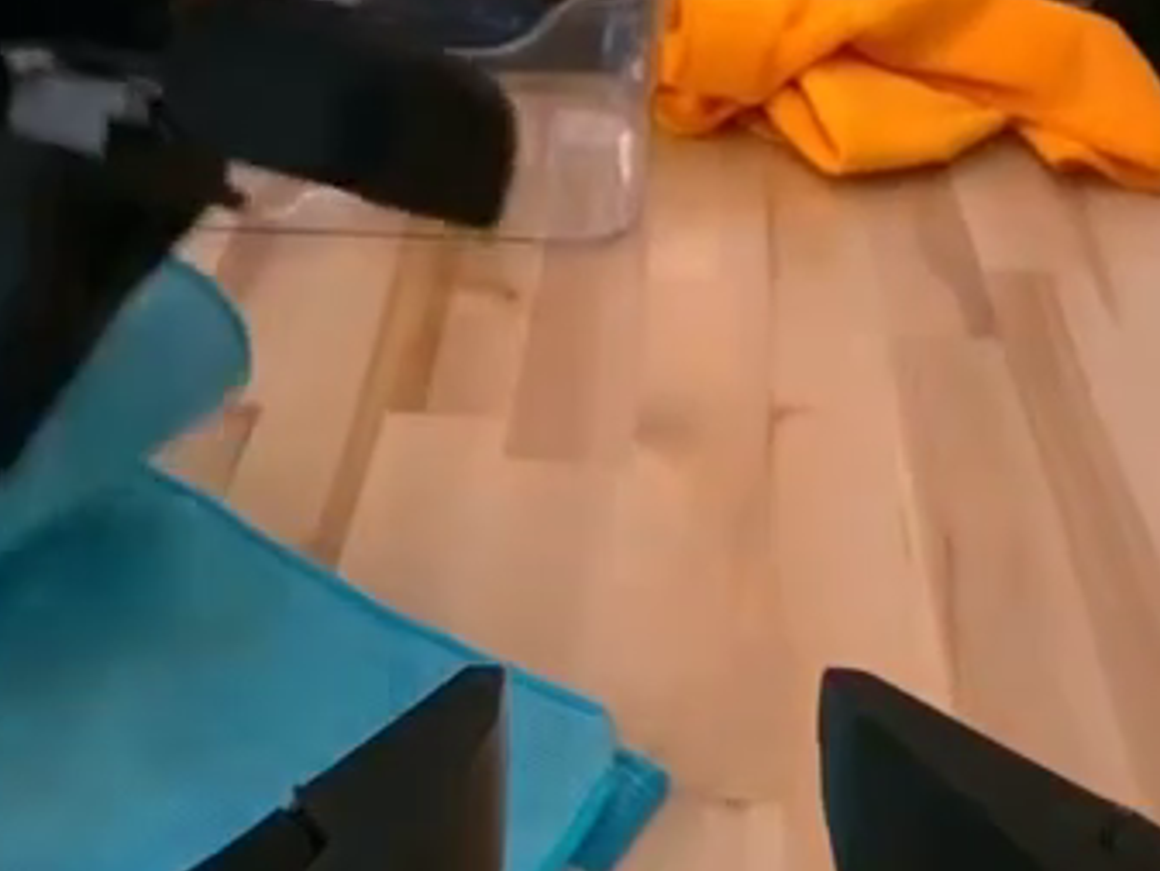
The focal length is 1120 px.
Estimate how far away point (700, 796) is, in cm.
27.9
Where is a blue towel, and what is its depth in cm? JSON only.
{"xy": [8, 683], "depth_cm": 29.3}
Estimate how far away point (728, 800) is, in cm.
27.8
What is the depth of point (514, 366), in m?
0.401
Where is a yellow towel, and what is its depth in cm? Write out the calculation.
Location: (886, 74)
Edge pixels: (661, 54), (1159, 81)
Size in pixels = sqrt((1159 - 661)**2 + (81 - 54)**2) = 499 px
Actual size ~ 21.6 cm
Depth = focal length * actual size / size in pixels = 1120 * 21.6 / 499 = 48.5 cm
